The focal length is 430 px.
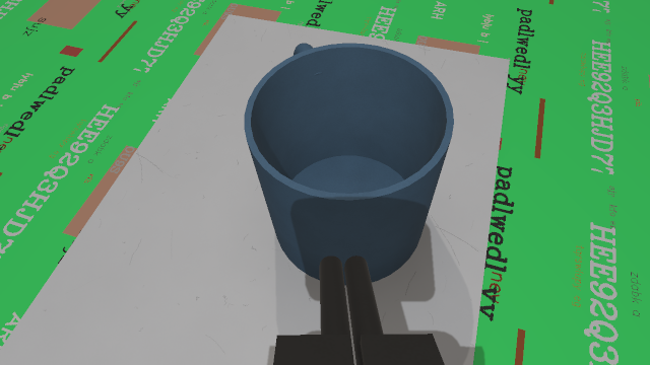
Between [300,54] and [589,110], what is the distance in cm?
22.1

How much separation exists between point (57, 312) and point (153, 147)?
0.120 metres

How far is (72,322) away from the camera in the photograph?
0.785 feet

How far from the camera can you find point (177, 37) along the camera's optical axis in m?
0.374

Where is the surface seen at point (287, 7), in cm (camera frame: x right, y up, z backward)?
(-3.3, 15.8, -39.0)

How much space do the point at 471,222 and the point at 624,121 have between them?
0.142 meters

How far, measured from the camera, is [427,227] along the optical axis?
0.262 meters

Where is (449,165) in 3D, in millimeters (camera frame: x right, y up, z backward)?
(82, 11, -286)

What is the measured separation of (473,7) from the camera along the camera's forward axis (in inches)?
14.88

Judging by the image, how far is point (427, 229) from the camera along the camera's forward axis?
0.261 m

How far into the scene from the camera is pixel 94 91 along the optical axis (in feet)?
1.120

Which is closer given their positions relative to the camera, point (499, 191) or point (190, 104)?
point (499, 191)

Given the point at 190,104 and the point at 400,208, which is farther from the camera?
the point at 190,104

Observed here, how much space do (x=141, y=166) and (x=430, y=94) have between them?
0.200m

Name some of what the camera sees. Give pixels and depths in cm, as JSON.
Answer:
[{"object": "mug", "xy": [348, 148], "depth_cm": 28.3}]

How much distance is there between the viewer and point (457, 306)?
0.235 m

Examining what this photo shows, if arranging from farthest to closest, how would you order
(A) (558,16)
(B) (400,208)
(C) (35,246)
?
(A) (558,16) → (C) (35,246) → (B) (400,208)

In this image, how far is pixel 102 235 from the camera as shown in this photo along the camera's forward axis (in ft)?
0.882
